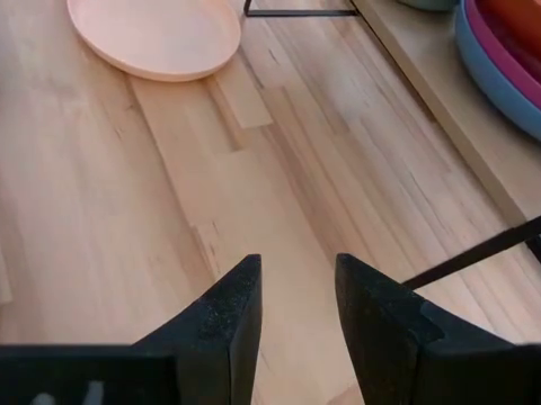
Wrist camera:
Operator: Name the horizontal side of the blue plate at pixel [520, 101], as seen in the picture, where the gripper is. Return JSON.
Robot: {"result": "left"}
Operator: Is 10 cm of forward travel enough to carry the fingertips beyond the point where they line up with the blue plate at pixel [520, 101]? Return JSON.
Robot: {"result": false}
